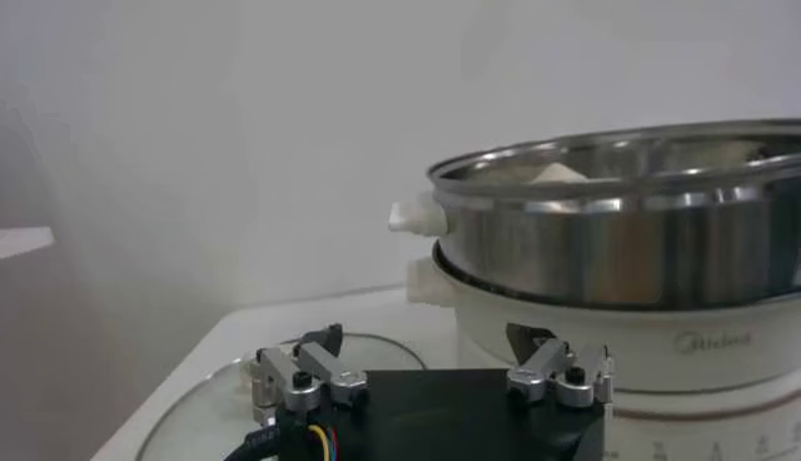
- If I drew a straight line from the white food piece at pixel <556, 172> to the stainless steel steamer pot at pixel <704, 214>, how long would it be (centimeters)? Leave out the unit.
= 21.7
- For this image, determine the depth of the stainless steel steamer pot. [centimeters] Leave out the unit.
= 19.8
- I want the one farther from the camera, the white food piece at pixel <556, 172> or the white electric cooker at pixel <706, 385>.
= white food piece
